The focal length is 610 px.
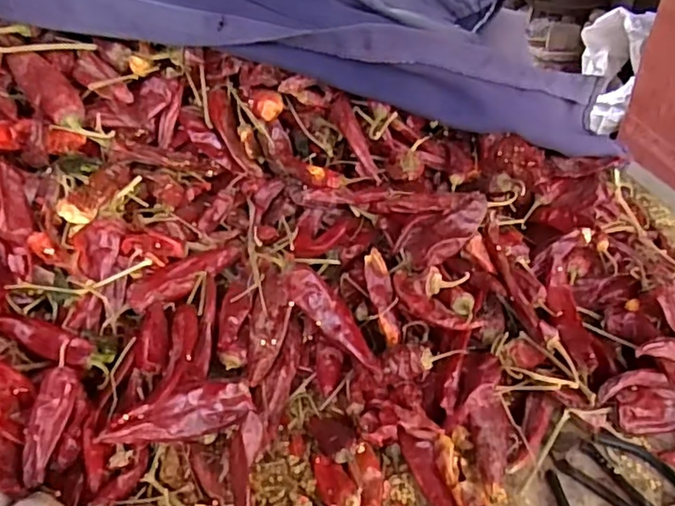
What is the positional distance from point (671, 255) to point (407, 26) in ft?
1.327

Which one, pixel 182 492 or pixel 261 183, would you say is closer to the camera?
pixel 182 492

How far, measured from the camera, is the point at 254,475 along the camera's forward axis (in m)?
0.466

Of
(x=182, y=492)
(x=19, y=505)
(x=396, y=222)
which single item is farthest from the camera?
(x=396, y=222)

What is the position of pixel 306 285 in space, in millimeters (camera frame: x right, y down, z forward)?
(-26, 27, 500)

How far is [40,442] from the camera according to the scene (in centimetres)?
43.6

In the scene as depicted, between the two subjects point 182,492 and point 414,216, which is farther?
point 414,216

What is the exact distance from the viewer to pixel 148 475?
44.2cm

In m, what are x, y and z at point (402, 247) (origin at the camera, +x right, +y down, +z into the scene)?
(0.057, -0.005, 0.535)

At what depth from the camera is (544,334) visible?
0.495m

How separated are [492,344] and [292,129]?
0.281 metres

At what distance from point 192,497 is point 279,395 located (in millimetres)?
100

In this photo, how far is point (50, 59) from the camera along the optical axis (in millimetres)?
532

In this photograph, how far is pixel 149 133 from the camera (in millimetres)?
582

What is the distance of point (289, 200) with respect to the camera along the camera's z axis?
58.4 centimetres

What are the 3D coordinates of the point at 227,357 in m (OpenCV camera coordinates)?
(-0.091, 0.088, 0.510)

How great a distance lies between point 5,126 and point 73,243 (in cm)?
10.8

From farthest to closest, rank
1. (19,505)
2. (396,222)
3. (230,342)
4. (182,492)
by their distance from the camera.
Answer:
(396,222), (230,342), (182,492), (19,505)

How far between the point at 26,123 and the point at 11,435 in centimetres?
24.9

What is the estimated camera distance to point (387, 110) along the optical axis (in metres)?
0.539

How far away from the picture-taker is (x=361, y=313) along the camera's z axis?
0.525 m

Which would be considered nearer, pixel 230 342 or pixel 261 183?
pixel 230 342

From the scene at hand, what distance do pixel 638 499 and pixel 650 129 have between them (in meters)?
1.550
